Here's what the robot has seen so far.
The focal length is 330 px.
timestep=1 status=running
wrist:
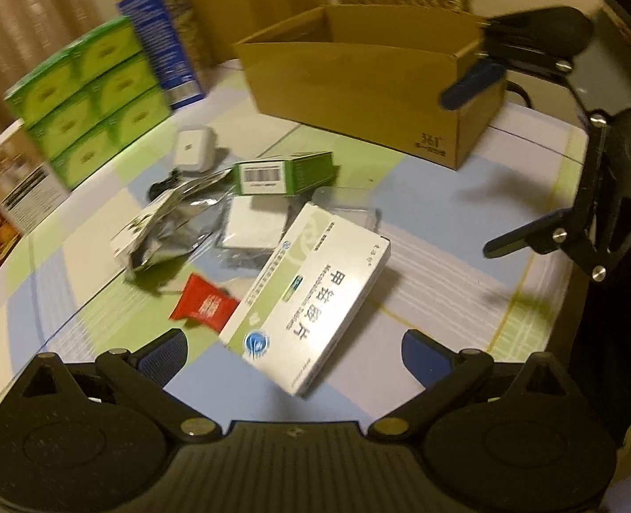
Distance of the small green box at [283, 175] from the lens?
256mm

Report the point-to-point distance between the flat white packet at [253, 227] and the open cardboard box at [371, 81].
195mm

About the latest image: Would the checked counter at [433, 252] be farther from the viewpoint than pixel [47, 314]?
no

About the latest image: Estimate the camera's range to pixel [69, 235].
414mm

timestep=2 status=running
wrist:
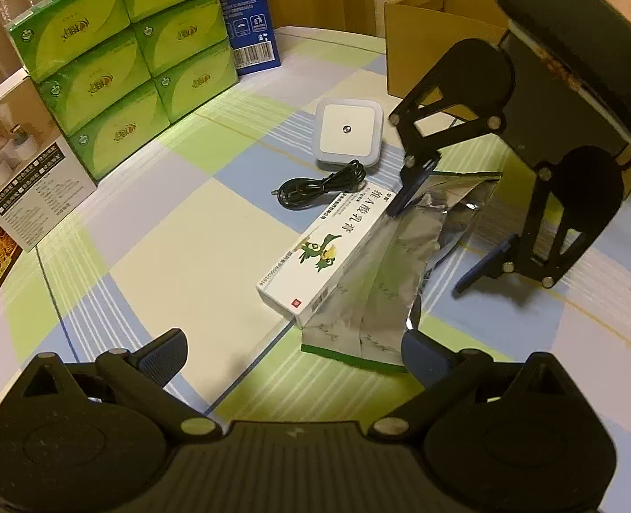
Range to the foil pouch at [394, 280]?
185mm

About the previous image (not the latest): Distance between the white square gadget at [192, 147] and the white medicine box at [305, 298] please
295mm

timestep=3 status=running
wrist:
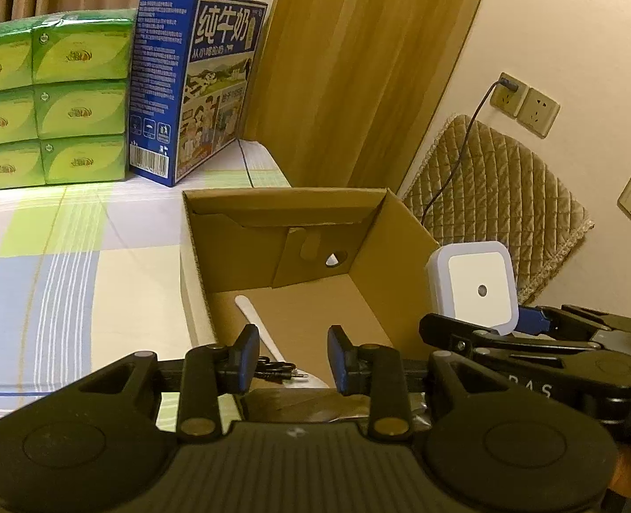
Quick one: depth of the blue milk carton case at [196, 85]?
375mm

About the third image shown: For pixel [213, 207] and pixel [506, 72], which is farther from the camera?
pixel [506, 72]

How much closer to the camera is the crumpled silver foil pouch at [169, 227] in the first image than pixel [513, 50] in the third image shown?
237mm

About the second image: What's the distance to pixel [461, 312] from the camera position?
218mm

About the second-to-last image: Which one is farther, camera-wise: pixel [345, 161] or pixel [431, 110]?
pixel [345, 161]

